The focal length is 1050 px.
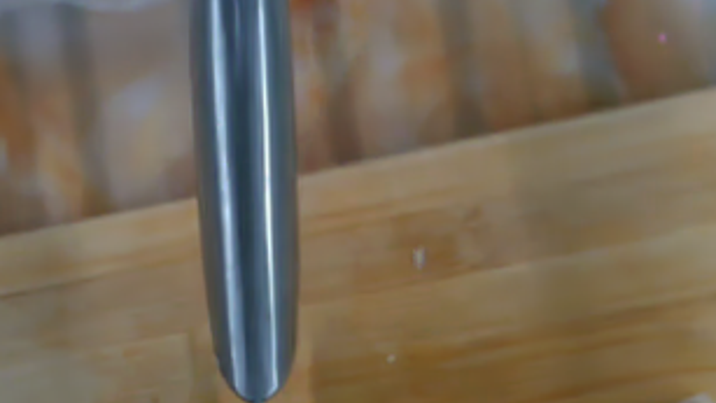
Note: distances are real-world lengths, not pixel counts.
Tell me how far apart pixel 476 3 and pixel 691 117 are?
0.241 ft

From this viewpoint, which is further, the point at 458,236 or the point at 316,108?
the point at 316,108

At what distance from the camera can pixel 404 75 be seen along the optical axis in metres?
0.34

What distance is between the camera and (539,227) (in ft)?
1.04

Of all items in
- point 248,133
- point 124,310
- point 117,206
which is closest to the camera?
point 248,133

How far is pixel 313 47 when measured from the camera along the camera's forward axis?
337 mm

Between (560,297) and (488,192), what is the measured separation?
37 millimetres

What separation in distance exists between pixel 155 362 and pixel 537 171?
0.417 ft

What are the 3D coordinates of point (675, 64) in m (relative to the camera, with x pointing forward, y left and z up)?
(0.338, -0.097, 0.042)

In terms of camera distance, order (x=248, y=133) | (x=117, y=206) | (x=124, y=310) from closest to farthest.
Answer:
(x=248, y=133) < (x=124, y=310) < (x=117, y=206)

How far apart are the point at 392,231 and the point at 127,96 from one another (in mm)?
97

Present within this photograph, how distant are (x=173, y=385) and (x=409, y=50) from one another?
12.8cm

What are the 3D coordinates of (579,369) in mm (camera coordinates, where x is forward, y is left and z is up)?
(311, -64, -49)

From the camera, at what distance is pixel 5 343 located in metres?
0.31

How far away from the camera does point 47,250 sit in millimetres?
313

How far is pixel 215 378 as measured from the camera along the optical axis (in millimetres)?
309

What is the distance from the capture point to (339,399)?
12.16 inches

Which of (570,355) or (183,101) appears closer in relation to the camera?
(570,355)

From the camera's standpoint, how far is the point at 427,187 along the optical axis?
1.039ft

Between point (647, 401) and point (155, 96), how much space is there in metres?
0.18

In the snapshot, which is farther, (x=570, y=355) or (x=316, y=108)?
(x=316, y=108)

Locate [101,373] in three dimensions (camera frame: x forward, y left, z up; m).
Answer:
(0.309, 0.077, -0.052)

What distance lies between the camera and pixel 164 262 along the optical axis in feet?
1.03
